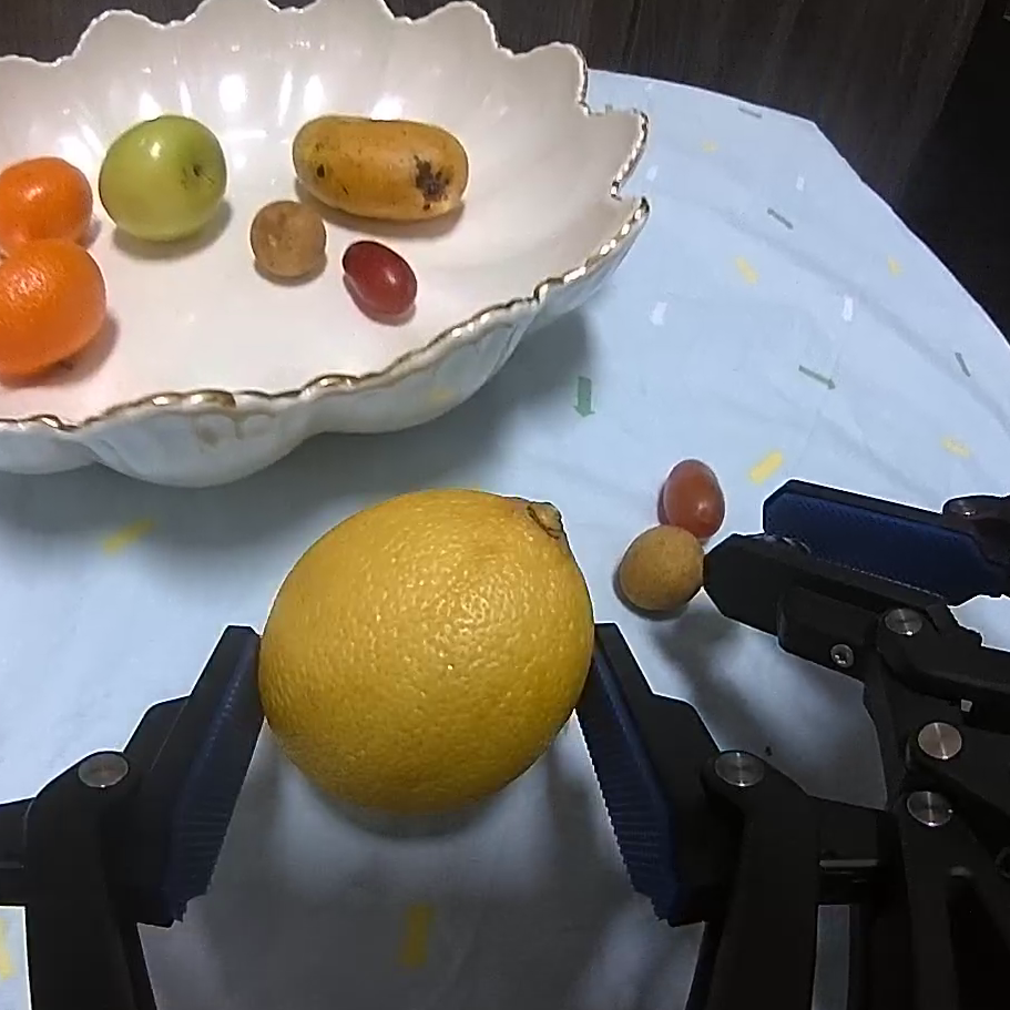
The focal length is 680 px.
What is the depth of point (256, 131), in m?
0.286
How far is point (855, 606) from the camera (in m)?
0.103
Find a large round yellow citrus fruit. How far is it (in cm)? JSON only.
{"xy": [429, 640], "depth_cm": 9.2}
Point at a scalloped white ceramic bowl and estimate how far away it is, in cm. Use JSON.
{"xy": [214, 369], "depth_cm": 20.4}
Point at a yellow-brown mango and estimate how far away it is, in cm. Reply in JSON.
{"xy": [361, 164], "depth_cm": 22.6}
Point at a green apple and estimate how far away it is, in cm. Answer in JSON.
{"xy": [164, 174], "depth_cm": 21.1}
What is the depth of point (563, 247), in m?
0.199
